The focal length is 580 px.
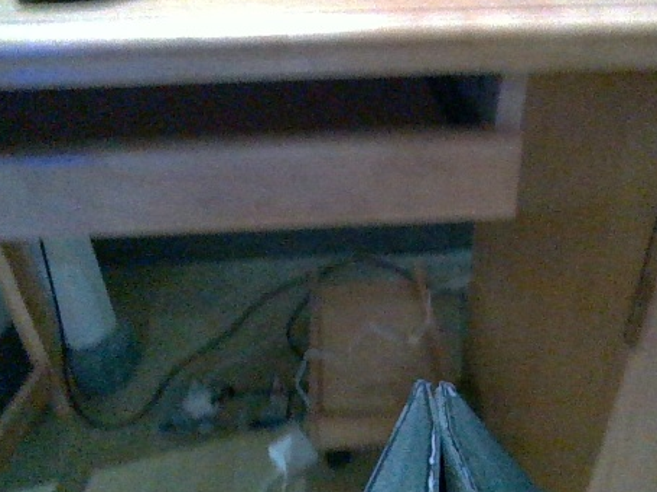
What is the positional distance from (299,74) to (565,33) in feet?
0.436

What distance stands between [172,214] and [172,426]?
102.8 cm

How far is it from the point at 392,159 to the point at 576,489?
1.349 ft

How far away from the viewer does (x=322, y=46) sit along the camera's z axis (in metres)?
0.284

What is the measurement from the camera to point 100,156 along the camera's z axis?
30.3cm

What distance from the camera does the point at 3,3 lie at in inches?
14.17

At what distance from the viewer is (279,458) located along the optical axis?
1.128 metres

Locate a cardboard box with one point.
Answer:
(366, 357)

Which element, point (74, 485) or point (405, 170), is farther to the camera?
point (74, 485)

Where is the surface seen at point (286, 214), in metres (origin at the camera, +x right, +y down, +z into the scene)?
(-0.022, -0.017, 0.322)

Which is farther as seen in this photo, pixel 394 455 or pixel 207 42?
pixel 207 42

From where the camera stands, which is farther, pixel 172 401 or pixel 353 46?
pixel 172 401

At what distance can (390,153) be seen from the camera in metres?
0.307

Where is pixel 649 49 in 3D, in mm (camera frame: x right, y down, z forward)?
(164, -101, 284)

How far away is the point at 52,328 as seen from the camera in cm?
121.1

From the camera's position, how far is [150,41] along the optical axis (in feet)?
0.937

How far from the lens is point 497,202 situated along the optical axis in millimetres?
320

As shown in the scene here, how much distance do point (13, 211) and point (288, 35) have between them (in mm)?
171
